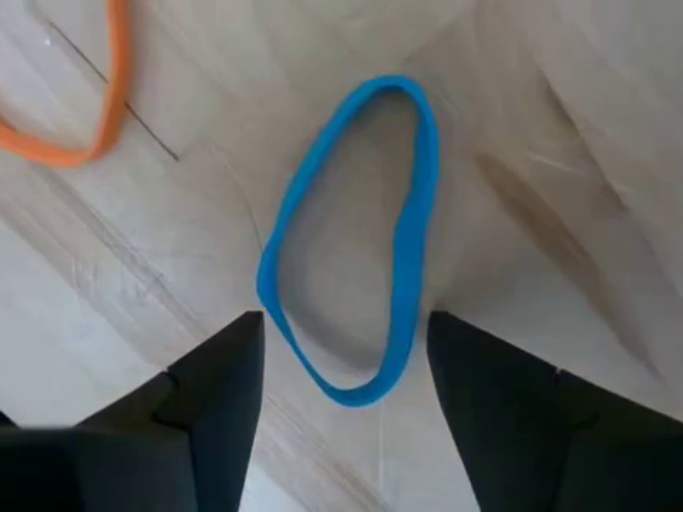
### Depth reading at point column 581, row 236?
9.2 cm or so.

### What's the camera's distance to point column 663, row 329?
About 9.8 cm from the camera.

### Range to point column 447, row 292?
Point column 447, row 292 sits about 10.0 cm away.

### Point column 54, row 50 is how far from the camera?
8.6 cm, roughly.

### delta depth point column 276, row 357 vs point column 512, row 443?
4.0 cm.

